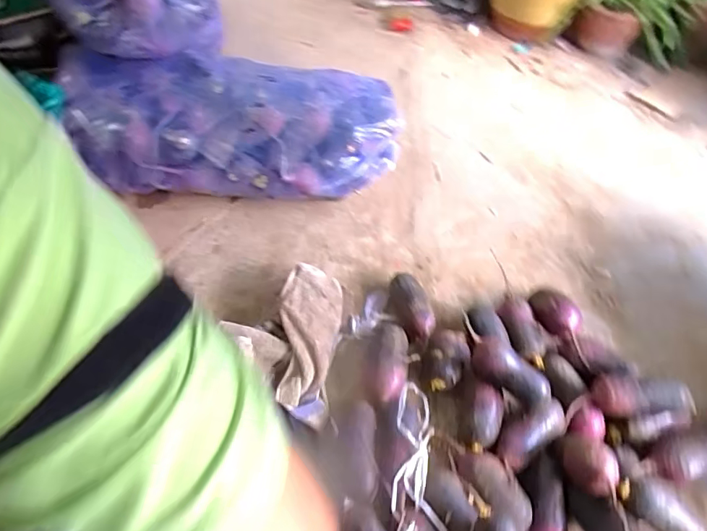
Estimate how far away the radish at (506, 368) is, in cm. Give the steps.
Opposite edges: (473, 348), (550, 398)
True span ≈ 13.3 cm
Span in the image = √((550 − 473)² + (398 − 348)²) = 92 px
Focal length ≈ 490 px
Depth = focal length × true span / span in the image = 490 × 13.3 / 92 = 70.8 cm
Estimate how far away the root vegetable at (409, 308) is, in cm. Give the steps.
Opposite edges: (393, 276), (430, 336)
True span ≈ 12.0 cm
Span in the image = √((430 − 393)² + (336 − 276)²) = 70 px
Depth = focal length × true span / span in the image = 490 × 12.0 / 70 = 84.0 cm
